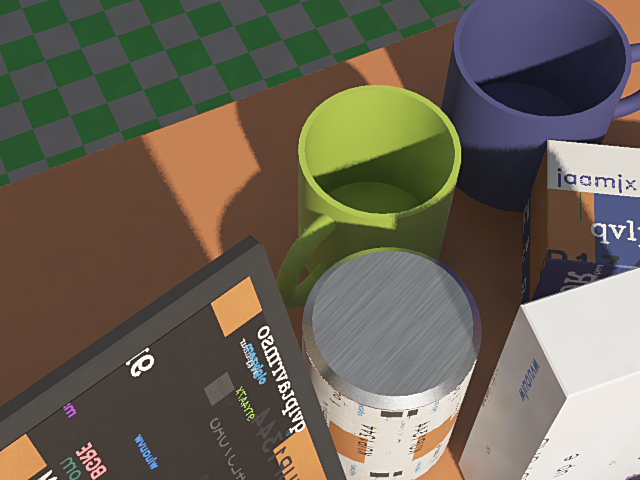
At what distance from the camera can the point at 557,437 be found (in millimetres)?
401

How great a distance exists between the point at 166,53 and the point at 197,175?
116.2 centimetres

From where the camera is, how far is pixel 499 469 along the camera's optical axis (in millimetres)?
463

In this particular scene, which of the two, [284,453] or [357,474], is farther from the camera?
[357,474]

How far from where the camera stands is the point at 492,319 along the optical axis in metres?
0.569

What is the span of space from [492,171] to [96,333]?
0.223 metres

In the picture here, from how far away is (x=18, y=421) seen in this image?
0.345 m

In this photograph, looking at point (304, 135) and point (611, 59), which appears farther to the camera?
point (611, 59)

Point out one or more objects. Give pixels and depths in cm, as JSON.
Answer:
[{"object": "can", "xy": [390, 359], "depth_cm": 43.7}]

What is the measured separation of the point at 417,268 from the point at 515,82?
0.224 m

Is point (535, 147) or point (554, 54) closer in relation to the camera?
point (535, 147)

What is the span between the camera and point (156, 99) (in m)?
1.684

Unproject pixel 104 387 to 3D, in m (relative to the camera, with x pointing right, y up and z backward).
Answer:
(-0.071, -0.049, -0.360)

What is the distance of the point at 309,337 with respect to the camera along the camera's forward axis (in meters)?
0.444

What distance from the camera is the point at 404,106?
21.33 inches

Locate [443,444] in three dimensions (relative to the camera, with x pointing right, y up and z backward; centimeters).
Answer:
(5.8, -9.5, -50.8)

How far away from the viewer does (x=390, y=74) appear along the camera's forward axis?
649 millimetres

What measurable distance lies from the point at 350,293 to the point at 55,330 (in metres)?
0.187
